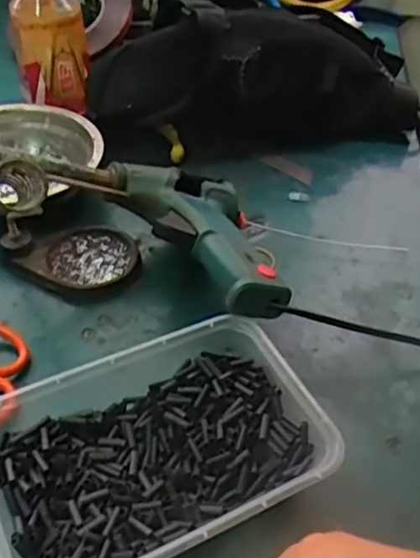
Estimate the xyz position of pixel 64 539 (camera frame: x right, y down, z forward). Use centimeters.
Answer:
(-6.7, 12.0, 28.9)

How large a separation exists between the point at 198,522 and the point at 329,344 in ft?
0.495

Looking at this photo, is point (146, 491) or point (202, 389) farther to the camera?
point (202, 389)

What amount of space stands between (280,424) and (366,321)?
0.122 metres

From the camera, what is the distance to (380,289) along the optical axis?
0.436 m

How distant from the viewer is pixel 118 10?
2.106 feet

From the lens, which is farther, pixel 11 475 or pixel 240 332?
pixel 240 332

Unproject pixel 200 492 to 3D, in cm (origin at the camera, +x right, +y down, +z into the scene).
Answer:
(-0.5, 10.9, 31.7)

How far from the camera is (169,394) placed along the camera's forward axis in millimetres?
351

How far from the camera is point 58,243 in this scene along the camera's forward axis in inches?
17.83

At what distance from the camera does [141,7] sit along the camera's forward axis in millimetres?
659

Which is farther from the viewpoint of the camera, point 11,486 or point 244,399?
point 244,399

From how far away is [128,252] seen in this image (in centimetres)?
44.9

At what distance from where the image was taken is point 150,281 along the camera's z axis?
0.440 meters

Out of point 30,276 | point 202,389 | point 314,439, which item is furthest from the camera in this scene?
point 30,276

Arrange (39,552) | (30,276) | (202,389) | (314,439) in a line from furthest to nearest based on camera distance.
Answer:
(30,276)
(202,389)
(314,439)
(39,552)

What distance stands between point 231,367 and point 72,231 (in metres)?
0.176

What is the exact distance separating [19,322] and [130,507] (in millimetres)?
161

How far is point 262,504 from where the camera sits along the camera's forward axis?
28.3 cm

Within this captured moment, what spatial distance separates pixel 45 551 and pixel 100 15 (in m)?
0.530

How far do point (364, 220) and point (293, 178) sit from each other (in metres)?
0.070

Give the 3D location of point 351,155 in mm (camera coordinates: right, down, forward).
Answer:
(121, -106, 536)

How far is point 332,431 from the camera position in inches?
12.27
